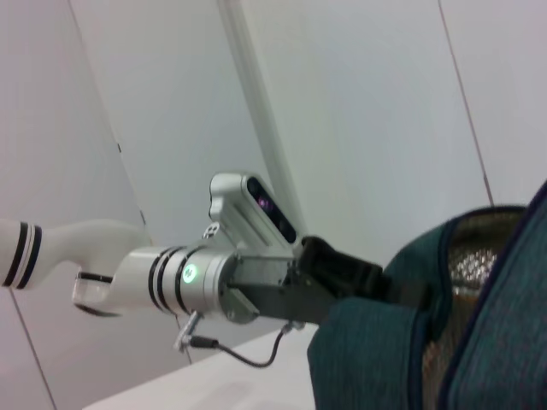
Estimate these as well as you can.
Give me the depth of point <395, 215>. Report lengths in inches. approximately 35 inches
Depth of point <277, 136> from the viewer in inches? approximately 53 inches
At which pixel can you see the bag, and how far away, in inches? <376, 360>, 9 inches
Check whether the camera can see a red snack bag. no
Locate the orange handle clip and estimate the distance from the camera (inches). orange handle clip not found
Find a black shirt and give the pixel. black shirt not visible
